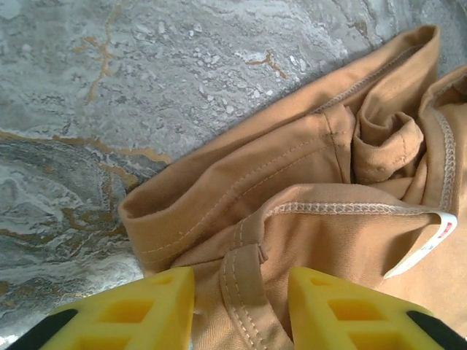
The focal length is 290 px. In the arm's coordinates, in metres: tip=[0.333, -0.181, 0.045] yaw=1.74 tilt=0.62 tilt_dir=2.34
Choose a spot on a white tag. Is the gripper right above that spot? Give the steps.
White tag: pixel (448, 225)
Spot straight below the gripper: (241, 283)
Gap right in the picture ≈ 0.079 m
Gap up in the picture ≈ 0.014 m
Picture right, in the arm's axes = (cos(yaw), sin(yaw)) = (cos(1.74), sin(1.74)) = (-0.168, 0.986)
Picture up, in the arm's axes = (-sin(yaw), cos(yaw)) = (-0.986, -0.168)
Move = gap right · picture right + gap up · picture up = 0.079 · (-0.168, 0.986) + 0.014 · (-0.986, -0.168) = (-0.027, 0.076) m
Goal = tip + move = (0.333, -0.181) + (-0.027, 0.076) = (0.306, -0.105) m
Length of the move = √((-0.027)² + 0.076²) = 0.081 m
Lined up (within 0.02 m)? 0.081 ≥ 0.02, so no
